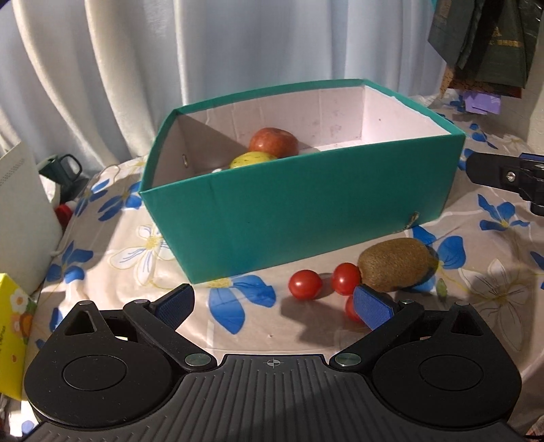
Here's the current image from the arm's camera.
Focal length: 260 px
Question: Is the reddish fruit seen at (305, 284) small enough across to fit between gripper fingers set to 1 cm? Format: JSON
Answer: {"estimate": false}

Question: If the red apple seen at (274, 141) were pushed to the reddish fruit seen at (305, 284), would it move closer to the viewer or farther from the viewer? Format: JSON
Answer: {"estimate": "closer"}

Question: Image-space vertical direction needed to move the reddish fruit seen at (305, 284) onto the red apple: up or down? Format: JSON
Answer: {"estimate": "up"}

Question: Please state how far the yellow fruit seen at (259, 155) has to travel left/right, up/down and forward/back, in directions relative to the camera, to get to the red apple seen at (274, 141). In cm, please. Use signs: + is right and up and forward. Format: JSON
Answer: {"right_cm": 1.7, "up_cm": 2.8, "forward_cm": 3.5}

